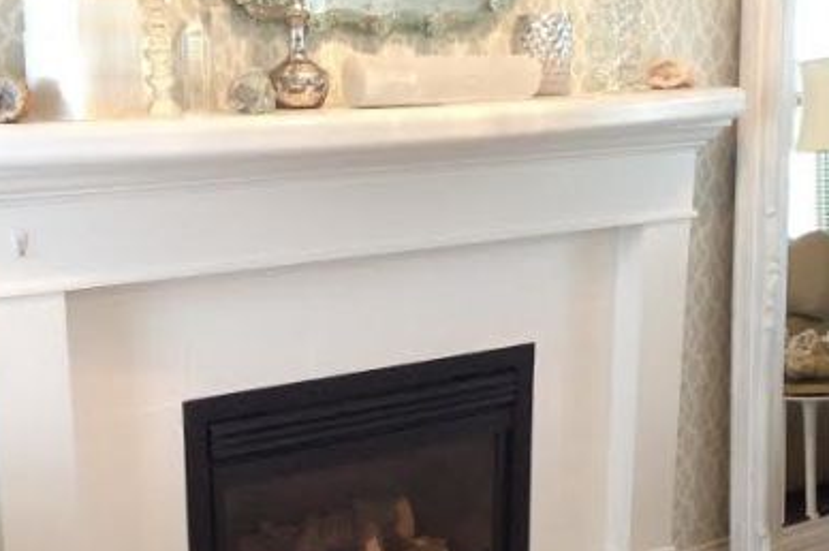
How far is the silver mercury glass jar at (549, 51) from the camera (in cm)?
258.2
